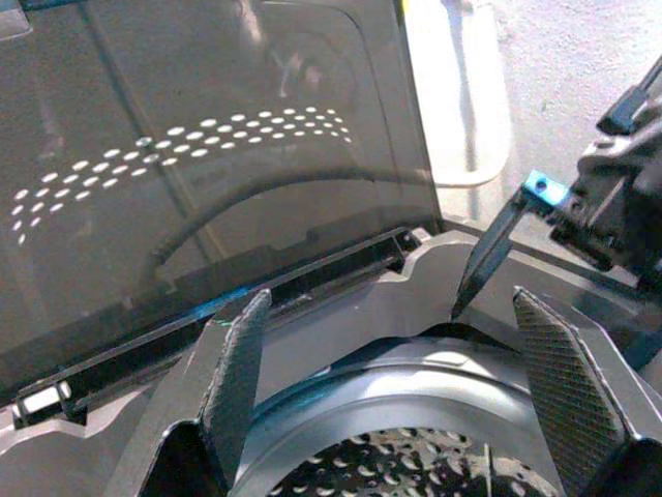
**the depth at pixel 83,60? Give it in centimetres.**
about 27.5 centimetres

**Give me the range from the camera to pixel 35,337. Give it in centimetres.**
about 29.8 centimetres

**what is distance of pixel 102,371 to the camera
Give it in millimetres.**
about 319 millimetres

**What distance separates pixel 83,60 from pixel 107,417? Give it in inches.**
about 9.8 inches

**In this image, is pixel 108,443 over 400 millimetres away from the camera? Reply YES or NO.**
NO

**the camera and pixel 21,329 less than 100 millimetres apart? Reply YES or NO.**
NO

